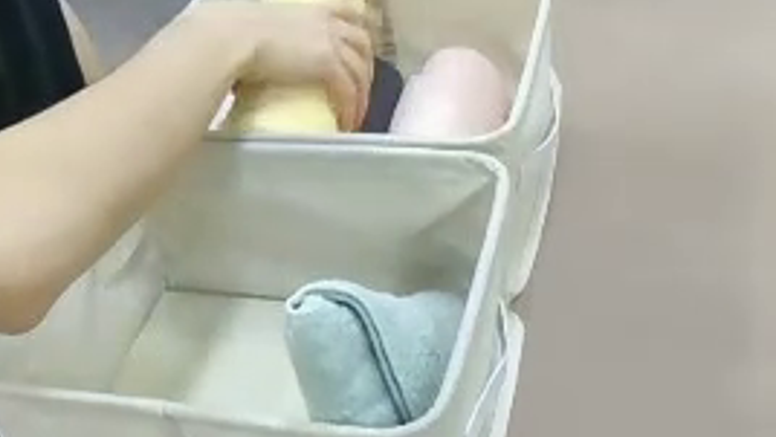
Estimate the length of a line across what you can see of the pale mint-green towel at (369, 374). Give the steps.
True size ≈ 6.4 cm
Opposite edges: (365, 427), (376, 294)
Size in the image = √((376 - 365)² + (427 - 294)²) = 133 px
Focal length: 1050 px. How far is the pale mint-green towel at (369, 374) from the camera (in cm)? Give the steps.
Depth = focal length · true size / size in the image = 1050 · 6.4 / 133 = 50.5 cm
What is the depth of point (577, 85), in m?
0.90
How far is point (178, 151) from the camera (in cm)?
56.6
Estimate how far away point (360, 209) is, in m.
0.67
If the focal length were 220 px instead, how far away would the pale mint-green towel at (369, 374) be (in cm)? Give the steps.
Depth = focal length · true size / size in the image = 220 · 6.4 / 133 = 10.6 cm
